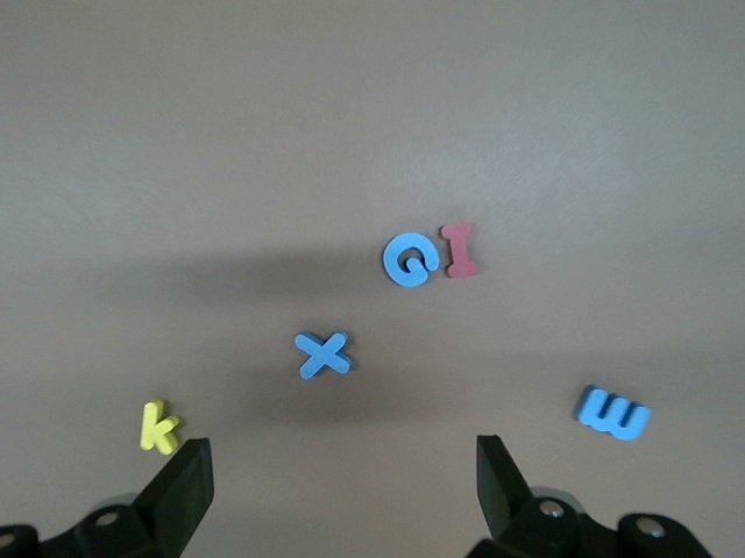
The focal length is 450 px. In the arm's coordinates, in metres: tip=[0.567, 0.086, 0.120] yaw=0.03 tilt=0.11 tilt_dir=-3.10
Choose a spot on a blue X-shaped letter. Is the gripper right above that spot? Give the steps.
Blue X-shaped letter: at (327, 353)
Going straight down, the gripper lands at: (378, 351)
Error right in the picture ≈ -0.031 m
Error up in the picture ≈ 0.000 m
Picture right, in the arm's axes = (cos(yaw), sin(yaw)) = (cos(0.03), sin(0.03)) = (1.000, 0.030)
Picture up, in the arm's axes = (-sin(yaw), cos(yaw)) = (-0.030, 1.000)
Move = error right × picture right + error up × picture up = -0.031 × (1.000, 0.030) + 0.000 × (-0.030, 1.000) = (-0.031, -0.001) m
Target = tip + move = (0.567, 0.086) + (-0.031, -0.001) = (0.536, 0.085) m
Length of the move = √((-0.031)² + (-0.001)²) = 0.031 m
Lined up (within 0.02 m)? 0.031 ≥ 0.02, so no
